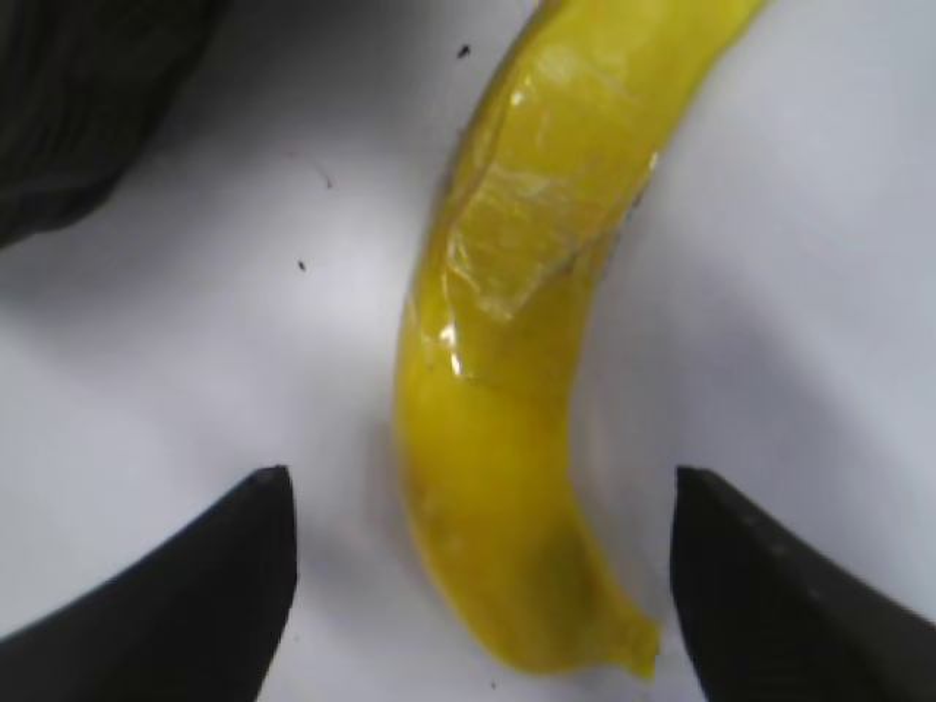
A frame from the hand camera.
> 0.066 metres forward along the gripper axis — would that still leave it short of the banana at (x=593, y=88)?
No.
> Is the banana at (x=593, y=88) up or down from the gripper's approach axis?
Up.
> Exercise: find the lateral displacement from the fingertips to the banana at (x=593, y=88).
Right by 0.021 metres.
